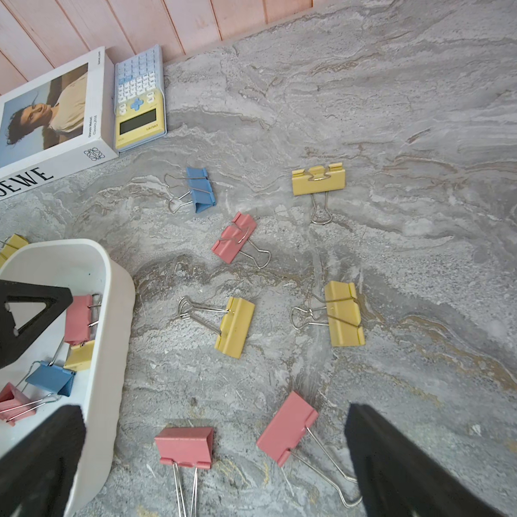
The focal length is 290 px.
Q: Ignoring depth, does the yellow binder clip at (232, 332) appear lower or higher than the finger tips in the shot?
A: higher
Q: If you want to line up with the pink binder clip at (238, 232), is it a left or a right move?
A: right
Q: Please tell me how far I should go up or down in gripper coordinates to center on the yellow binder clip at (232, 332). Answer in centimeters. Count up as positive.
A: -9.2
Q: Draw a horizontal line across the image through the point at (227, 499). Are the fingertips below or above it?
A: above
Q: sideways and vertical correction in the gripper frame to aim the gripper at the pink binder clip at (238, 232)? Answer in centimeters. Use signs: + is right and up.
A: [1.9, -2.5]
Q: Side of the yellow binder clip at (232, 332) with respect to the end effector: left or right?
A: right
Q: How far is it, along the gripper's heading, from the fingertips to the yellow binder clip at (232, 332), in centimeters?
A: 14.8
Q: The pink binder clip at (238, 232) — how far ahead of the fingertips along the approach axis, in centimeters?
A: 21.2
